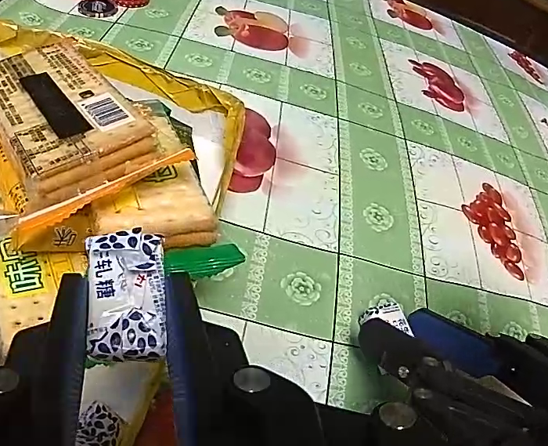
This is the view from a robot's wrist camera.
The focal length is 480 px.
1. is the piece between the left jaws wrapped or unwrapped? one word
Wrapped
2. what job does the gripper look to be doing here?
Picking up wrapped snacks
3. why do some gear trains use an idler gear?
An idler gear makes the output turn the opposite way without changing the overall gear ratio.
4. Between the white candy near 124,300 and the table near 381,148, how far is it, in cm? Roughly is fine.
roughly 29 centimetres
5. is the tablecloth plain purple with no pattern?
No, green and white with fruit prints
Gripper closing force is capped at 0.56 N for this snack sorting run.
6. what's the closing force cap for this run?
The closing force is capped at 0.56 N.
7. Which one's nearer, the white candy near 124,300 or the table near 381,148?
the white candy
